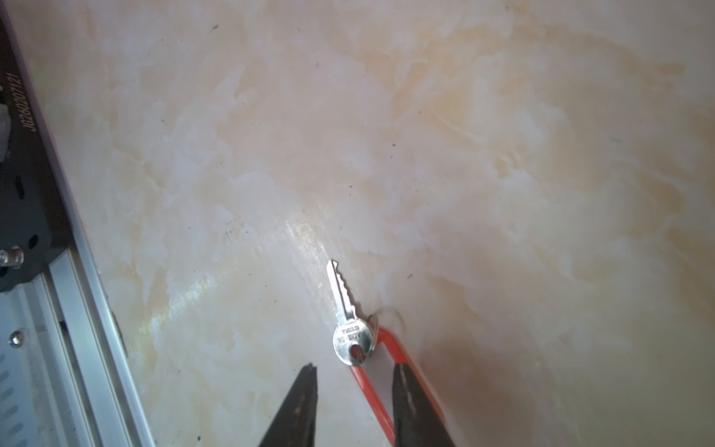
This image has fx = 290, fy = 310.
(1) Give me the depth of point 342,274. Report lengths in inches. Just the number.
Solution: 4.8
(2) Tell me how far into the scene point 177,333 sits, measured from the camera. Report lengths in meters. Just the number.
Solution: 0.150
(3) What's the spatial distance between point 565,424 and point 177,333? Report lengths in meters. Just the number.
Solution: 0.170
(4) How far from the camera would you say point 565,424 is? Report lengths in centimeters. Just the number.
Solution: 9.9
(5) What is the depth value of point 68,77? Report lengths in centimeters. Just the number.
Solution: 17.7
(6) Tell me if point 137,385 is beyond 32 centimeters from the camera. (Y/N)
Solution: N
